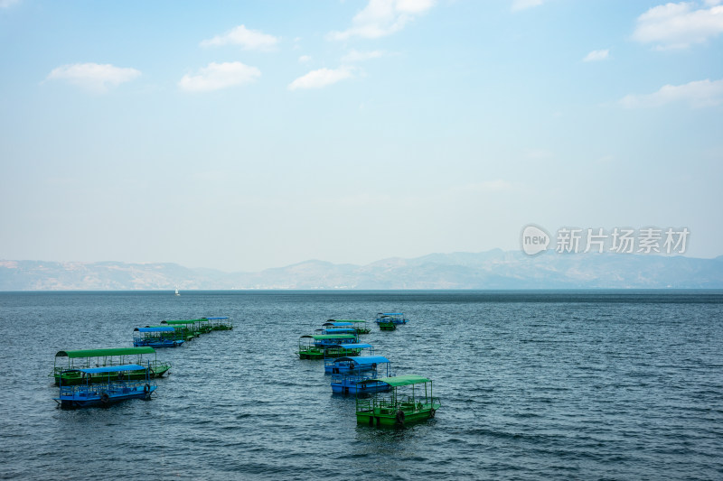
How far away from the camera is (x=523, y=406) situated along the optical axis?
56.7 m

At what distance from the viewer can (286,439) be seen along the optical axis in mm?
46375

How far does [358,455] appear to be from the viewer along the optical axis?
1652 inches

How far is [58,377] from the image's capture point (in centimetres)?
6969

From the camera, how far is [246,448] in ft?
145

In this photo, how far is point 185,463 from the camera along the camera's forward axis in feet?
133

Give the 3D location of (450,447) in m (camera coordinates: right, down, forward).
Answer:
(6.48, 15.08, 43.78)

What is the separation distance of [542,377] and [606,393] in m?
10.9

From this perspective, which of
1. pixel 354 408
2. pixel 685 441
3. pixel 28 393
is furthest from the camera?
pixel 28 393

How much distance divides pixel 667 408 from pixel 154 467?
4425 centimetres

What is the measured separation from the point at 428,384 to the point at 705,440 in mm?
30116

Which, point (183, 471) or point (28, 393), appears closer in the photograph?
point (183, 471)

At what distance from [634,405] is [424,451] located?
2481 centimetres

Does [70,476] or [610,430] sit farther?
[610,430]

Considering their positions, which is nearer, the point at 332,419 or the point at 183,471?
the point at 183,471

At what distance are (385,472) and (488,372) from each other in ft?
137

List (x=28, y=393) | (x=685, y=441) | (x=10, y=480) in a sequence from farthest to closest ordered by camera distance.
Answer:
(x=28, y=393) > (x=685, y=441) > (x=10, y=480)

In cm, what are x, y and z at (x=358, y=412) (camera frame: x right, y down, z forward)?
(-26, 1439, 5009)

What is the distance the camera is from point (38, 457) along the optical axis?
139 ft

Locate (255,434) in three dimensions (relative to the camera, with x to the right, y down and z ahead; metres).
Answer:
(-8.45, 15.46, 47.81)

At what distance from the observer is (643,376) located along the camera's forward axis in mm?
71375

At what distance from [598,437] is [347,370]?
33.0 m

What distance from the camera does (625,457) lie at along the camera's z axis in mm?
40719
